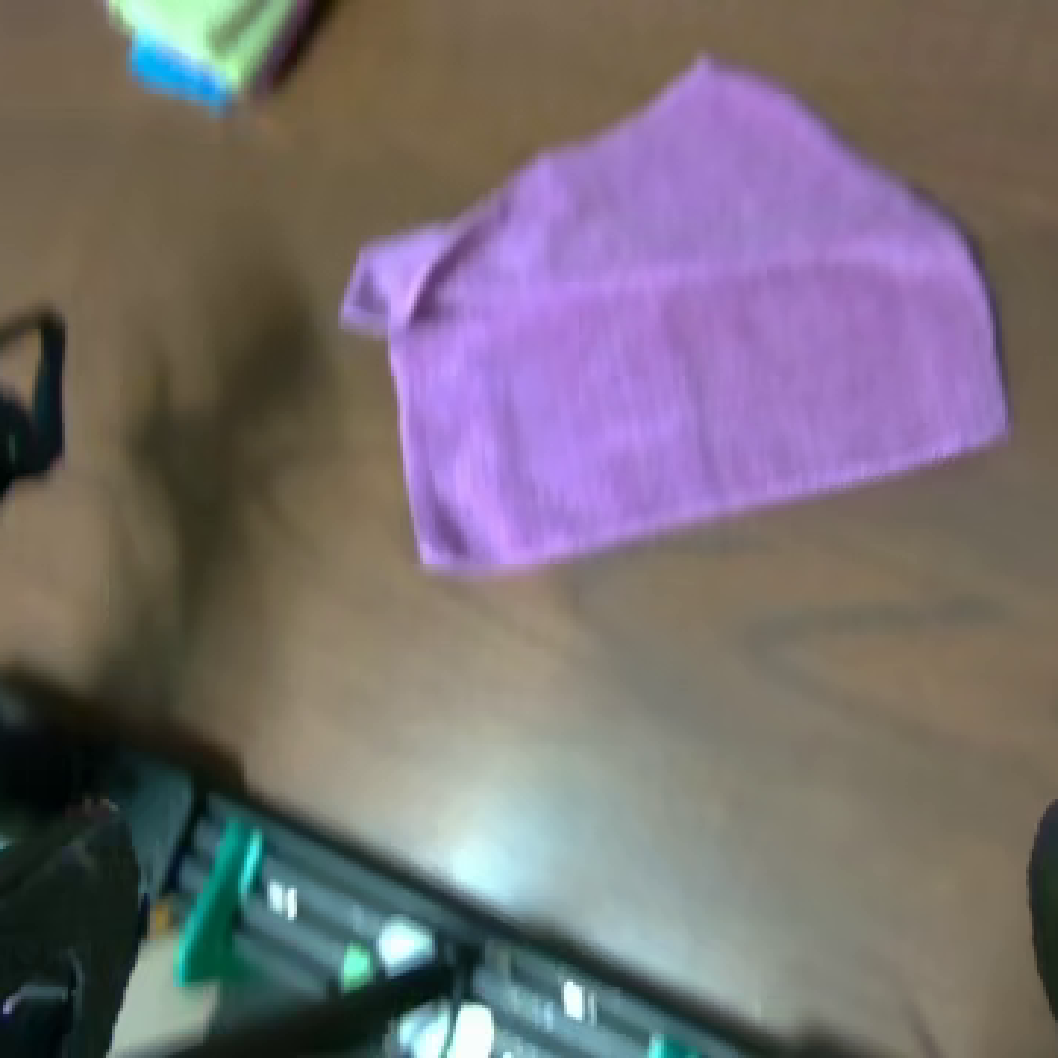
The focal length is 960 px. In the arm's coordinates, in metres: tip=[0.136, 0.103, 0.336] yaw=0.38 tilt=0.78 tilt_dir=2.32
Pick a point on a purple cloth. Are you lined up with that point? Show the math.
Purple cloth: pixel (692, 336)
Going straight down, the gripper lands at: (843, 827)
Offset right in the image ≈ -0.057 m
Offset up in the image ≈ 0.238 m
Image right, in the arm's axes = (cos(yaw), sin(yaw)) = (cos(0.38), sin(0.38)) = (0.929, 0.371)
Image up, in the arm's axes = (-sin(yaw), cos(yaw)) = (-0.371, 0.929)
Move = offset right · image right + offset up · image up = -0.057 · (0.929, 0.371) + 0.238 · (-0.371, 0.929) = (-0.141, 0.200) m
Goal = tip + move = (0.136, 0.103) + (-0.141, 0.200) = (-0.005, 0.303) m
Distance to move = √((-0.141)² + 0.200²) = 0.245 m
Lined up (within 0.02 m)? 0.245 ≥ 0.02, so no
